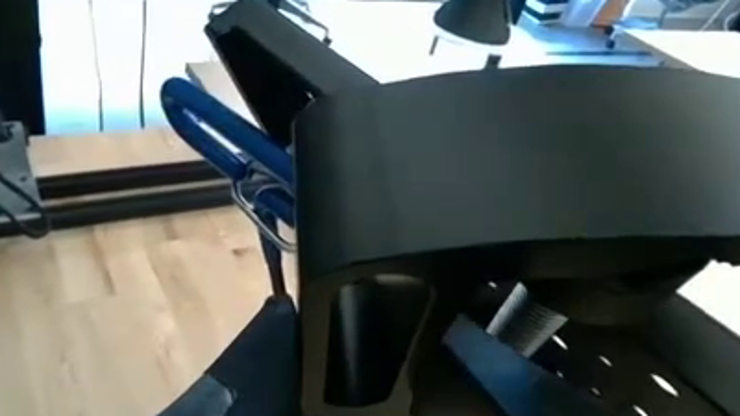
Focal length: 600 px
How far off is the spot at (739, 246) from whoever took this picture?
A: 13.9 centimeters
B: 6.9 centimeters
B
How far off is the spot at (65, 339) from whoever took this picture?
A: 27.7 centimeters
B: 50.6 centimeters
B
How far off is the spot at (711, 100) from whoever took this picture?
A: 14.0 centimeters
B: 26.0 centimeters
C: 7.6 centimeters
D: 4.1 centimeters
C
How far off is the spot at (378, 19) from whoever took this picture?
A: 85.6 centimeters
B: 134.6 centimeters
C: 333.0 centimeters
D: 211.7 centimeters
C
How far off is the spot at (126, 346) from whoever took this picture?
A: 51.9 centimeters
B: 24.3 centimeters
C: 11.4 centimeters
A
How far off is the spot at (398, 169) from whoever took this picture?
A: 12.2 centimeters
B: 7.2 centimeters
B
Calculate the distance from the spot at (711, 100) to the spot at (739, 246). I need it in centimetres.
1.8 centimeters
